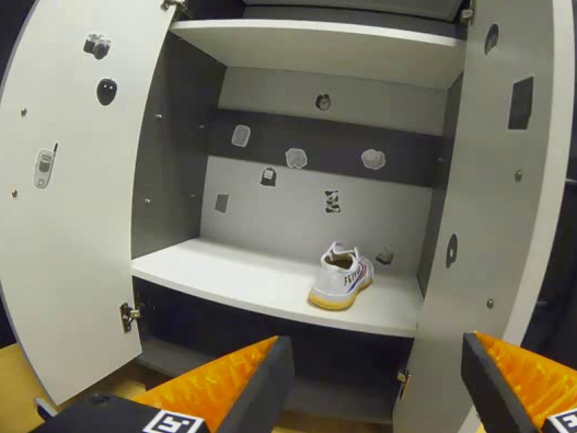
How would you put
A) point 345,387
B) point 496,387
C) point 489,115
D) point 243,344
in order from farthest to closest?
point 243,344 → point 345,387 → point 489,115 → point 496,387

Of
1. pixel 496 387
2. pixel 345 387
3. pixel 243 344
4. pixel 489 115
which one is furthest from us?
pixel 243 344

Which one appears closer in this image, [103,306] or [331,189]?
[103,306]

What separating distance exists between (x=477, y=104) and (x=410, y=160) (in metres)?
0.39

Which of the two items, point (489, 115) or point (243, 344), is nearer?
point (489, 115)

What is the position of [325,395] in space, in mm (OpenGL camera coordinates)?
(43, -347, -530)

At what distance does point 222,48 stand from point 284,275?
489 mm

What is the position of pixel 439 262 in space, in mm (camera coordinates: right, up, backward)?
(174, -65, -381)

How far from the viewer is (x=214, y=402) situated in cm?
10.1

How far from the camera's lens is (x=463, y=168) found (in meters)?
0.33

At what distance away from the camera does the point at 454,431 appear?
0.644ft

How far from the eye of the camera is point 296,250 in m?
0.77

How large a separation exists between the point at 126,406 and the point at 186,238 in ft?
2.29

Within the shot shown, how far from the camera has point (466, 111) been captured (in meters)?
0.35

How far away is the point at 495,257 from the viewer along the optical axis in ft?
0.68

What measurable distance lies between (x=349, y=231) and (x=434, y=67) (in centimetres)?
41.3

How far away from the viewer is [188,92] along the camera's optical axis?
618 millimetres

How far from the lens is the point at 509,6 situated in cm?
20.3

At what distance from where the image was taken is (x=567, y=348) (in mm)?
847

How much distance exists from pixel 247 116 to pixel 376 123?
0.932ft

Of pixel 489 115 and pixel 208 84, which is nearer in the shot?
pixel 489 115

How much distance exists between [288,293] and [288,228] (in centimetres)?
24.1

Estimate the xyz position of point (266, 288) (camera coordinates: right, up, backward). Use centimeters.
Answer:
(-3.9, -13.3, -56.3)
